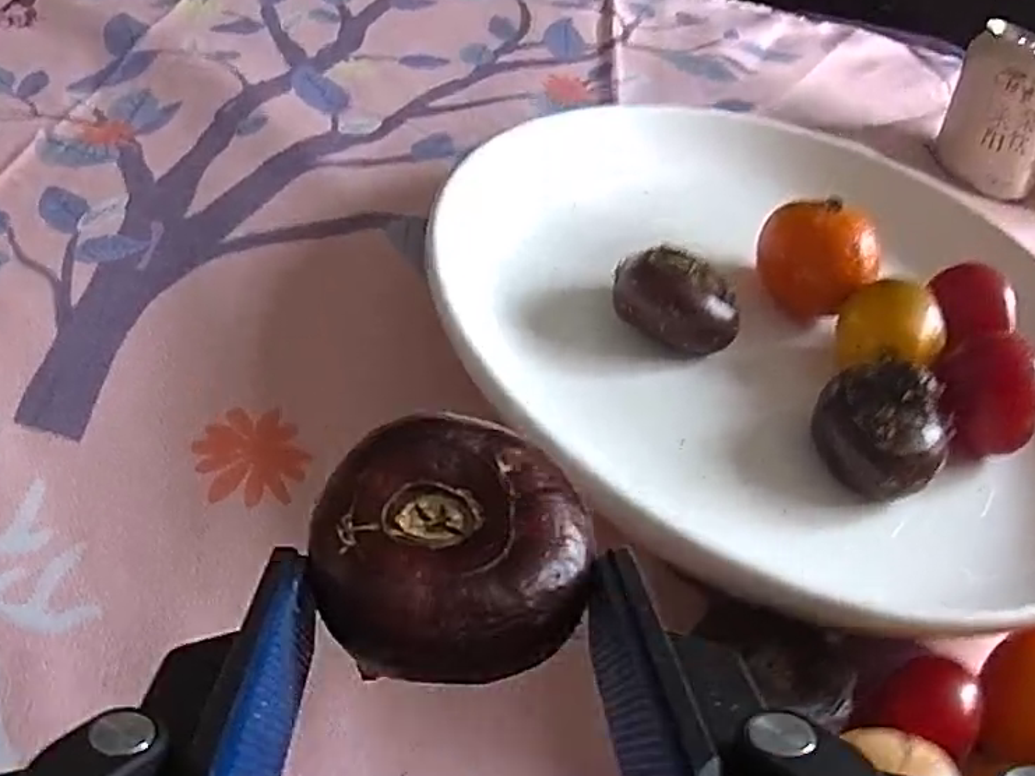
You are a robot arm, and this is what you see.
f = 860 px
<question>Which side of the red tomato seen at column 991, row 378 do I nudge, left or right, so it ends up closer to the middle of the image?</question>
<answer>right</answer>
<question>Switching sharp focus from the dark fruit seen at column 447, row 529 to the red tomato seen at column 991, row 378, should the focus distance move farther or nearer?</question>
<answer>farther</answer>
<question>If the arm must stay on the far side of the dark fruit seen at column 447, row 529 from the red tomato seen at column 991, row 378, which side of the dark fruit seen at column 447, row 529 should it be on, right or left?</question>
<answer>left</answer>
<question>Suppose the image is a map with north at the bottom. Is the dark fruit seen at column 447, row 529 north of the red tomato seen at column 991, row 378?</question>
<answer>yes</answer>
<question>If the image were flipped top to bottom before planning, on which side, right or left, would the white plate seen at column 696, row 454 appear?</question>
<answer>right</answer>
